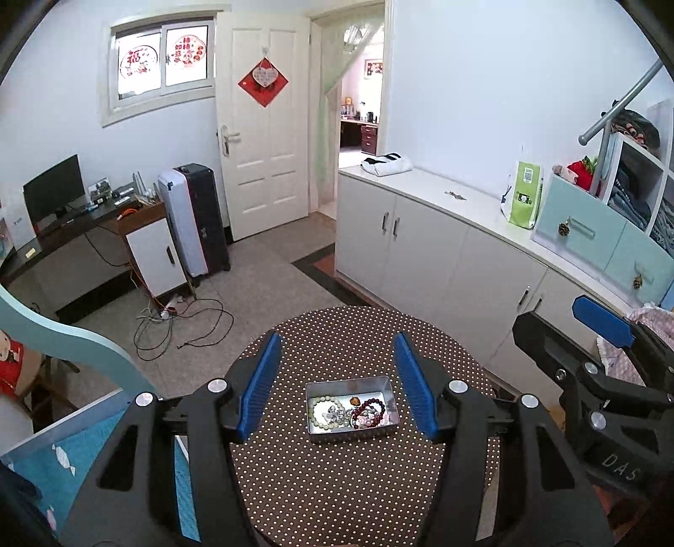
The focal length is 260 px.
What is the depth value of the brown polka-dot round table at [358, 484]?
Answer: It's about 12.2 in away.
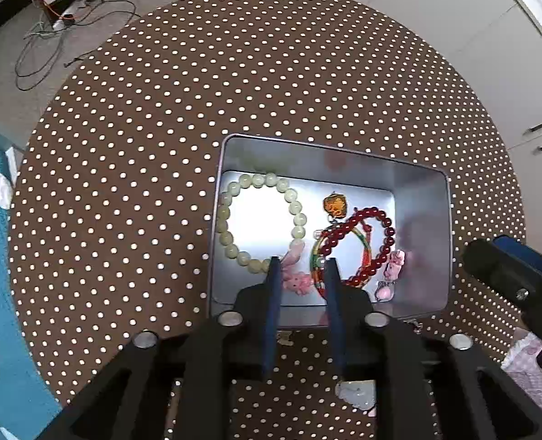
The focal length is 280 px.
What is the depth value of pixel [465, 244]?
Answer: It's about 9.3 in away.
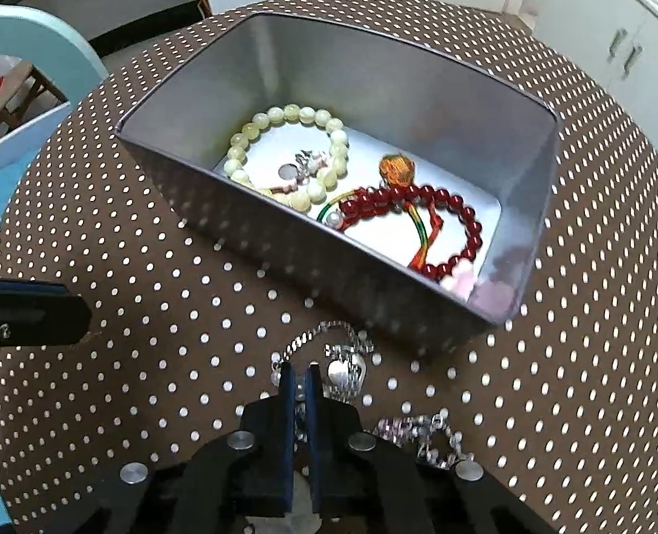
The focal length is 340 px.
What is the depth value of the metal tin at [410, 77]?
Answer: It's about 4.6 in away.
